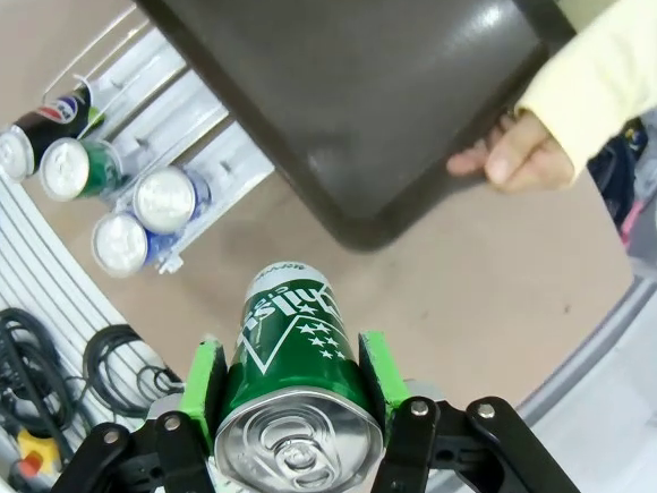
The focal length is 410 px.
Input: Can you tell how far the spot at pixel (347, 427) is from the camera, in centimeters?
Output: 10.6 centimeters
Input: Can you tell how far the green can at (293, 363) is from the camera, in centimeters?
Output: 11.3 centimeters
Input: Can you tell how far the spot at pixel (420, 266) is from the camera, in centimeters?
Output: 47.0 centimeters
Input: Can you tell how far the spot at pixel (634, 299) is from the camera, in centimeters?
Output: 129.5 centimeters
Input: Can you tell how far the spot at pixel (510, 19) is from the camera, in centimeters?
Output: 39.5 centimeters
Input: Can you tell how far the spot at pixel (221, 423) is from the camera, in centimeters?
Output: 10.5 centimeters
